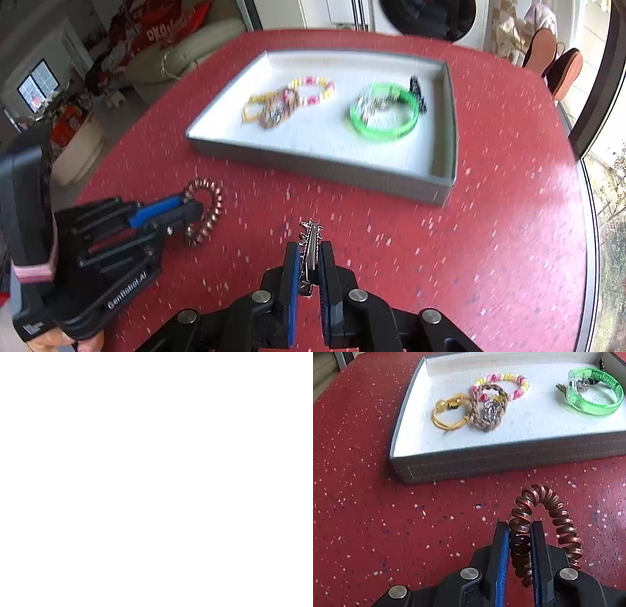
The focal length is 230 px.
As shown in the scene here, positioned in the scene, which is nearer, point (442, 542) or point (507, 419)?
point (442, 542)

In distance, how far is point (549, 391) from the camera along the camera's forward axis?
0.862 ft

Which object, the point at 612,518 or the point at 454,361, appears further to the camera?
the point at 454,361

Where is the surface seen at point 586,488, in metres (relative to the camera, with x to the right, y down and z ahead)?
(0.097, 0.009, 0.177)

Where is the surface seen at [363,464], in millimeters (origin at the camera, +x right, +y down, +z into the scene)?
(-118, -14, 239)

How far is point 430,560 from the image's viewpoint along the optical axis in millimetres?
164

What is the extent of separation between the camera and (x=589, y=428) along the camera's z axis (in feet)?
0.702

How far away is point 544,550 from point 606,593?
0.107ft

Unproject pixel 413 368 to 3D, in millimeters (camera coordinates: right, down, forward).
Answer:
(-106, -188, 371)

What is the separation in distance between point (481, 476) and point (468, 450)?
0.035 metres

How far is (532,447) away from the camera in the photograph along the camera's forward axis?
0.176m

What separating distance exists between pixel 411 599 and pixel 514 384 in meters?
0.273

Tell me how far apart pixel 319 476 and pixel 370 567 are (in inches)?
5.74

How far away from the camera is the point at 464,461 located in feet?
0.609

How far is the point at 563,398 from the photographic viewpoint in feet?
0.819

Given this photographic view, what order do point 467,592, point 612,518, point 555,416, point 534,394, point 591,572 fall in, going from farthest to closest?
point 534,394 → point 555,416 → point 612,518 → point 591,572 → point 467,592

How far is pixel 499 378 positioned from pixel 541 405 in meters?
0.077

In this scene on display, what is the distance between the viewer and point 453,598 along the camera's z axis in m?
0.071

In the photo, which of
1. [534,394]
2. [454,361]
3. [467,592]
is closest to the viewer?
[467,592]

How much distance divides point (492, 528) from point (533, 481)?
0.179ft

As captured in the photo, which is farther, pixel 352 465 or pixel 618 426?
pixel 352 465

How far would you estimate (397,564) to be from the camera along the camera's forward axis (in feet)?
0.543

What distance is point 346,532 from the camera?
189 millimetres
